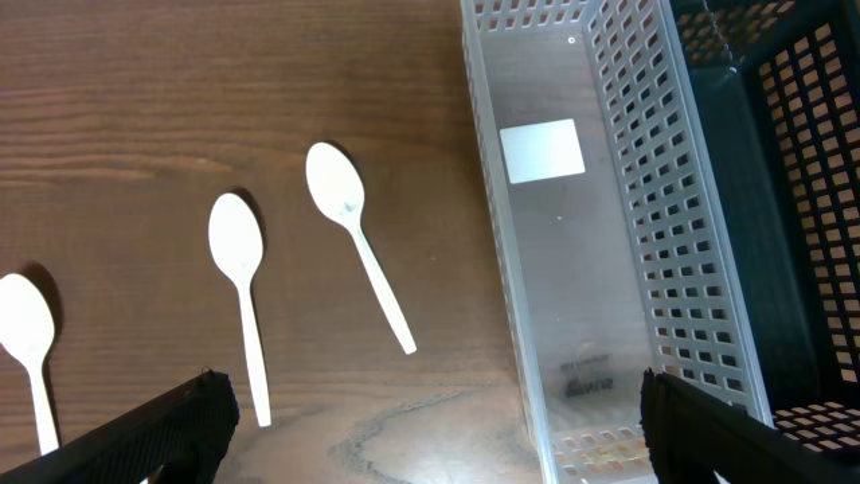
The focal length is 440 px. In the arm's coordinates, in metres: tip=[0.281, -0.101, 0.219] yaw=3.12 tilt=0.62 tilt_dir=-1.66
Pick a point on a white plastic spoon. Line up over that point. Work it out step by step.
White plastic spoon: pixel (24, 313)
Where the gripper would land: (416, 339)
Gap right in the image ≈ -0.279 m
Gap up in the image ≈ 0.016 m
Image right, in the arm's axes = (cos(yaw), sin(yaw)) = (cos(3.12), sin(3.12)) = (-1.000, 0.022)
Image up, in the arm's axes = (-sin(yaw), cos(yaw)) = (-0.022, -1.000)
Move = gap right × image right + gap up × image up = -0.279 × (-1.000, 0.022) + 0.016 × (-0.022, -1.000) = (0.279, -0.022) m
New position = tip + move = (0.281, -0.101) + (0.279, -0.022) = (0.560, -0.123) m
Distance to move = √(0.279² + (-0.022)²) = 0.280 m
Lined up already (within 0.02 m)? 0.280 ≥ 0.02, so no
